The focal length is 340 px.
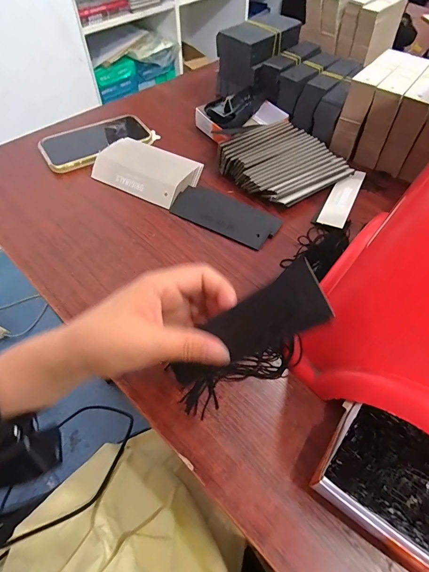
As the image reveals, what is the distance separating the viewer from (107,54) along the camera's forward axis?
4.264 ft

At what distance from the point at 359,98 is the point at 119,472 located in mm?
571

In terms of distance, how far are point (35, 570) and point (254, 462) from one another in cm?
25.8

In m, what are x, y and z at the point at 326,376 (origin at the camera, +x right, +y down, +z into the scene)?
(0.094, 0.076, 0.281)

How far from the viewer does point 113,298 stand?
22.0 cm

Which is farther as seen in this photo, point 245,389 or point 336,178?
point 336,178

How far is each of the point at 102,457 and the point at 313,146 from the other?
523 mm

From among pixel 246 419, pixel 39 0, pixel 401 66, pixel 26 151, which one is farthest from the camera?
pixel 39 0

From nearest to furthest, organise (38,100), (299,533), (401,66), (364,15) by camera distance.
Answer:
(299,533)
(401,66)
(364,15)
(38,100)

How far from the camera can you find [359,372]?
0.850 ft

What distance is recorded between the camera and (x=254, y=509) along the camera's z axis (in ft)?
0.806

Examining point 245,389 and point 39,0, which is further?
point 39,0

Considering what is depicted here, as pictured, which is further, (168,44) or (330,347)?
(168,44)

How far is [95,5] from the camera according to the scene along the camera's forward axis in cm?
111.6

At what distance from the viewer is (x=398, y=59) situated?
1.468 feet

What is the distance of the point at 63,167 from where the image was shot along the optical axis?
0.466 meters

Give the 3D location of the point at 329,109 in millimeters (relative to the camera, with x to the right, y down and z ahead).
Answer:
(161, -247, 469)

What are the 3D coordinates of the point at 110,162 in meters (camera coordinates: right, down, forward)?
(-0.140, -0.165, 0.451)

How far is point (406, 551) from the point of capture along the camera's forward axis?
0.212 m

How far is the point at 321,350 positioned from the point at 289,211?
0.690 ft

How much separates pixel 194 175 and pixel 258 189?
86 millimetres

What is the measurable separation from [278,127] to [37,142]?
13.82 inches

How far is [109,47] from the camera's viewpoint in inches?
51.24
